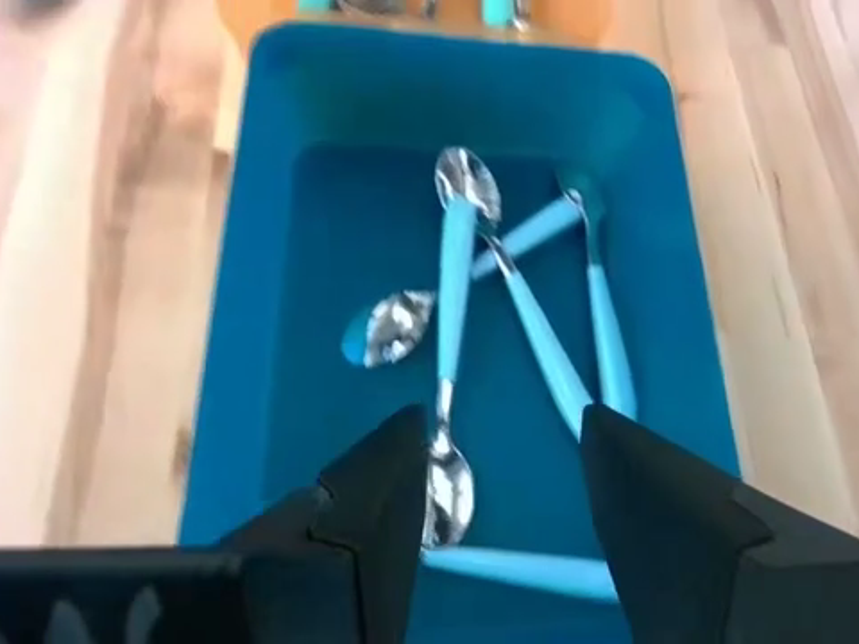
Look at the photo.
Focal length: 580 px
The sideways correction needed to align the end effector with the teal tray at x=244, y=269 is 9.3 centimetres to the left.
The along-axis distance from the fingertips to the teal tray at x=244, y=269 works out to 12.4 centimetres.
